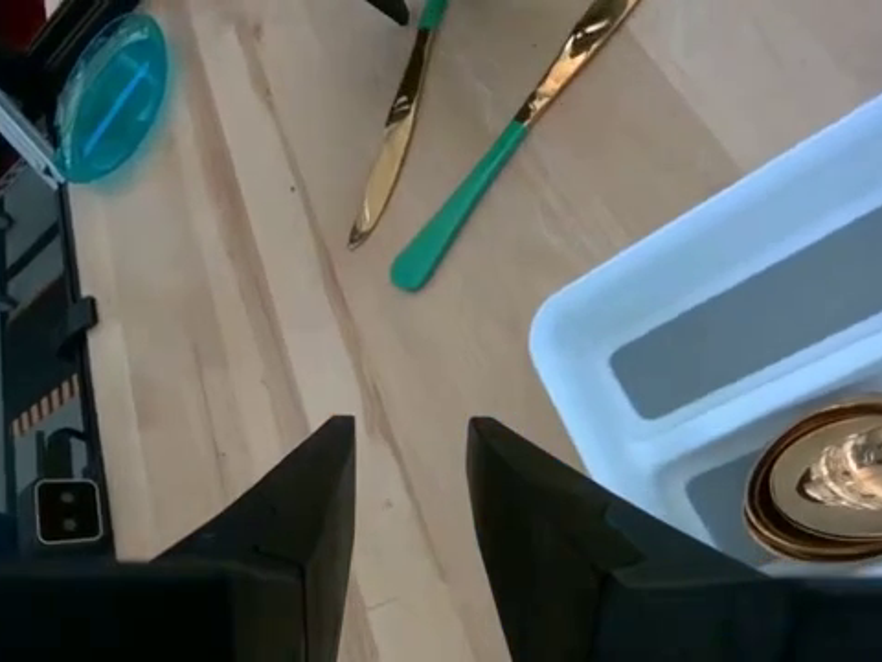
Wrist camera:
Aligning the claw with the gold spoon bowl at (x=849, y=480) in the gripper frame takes 13.6 cm to the right and 4.7 cm down.
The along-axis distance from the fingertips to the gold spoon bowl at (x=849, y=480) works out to 5.3 cm.
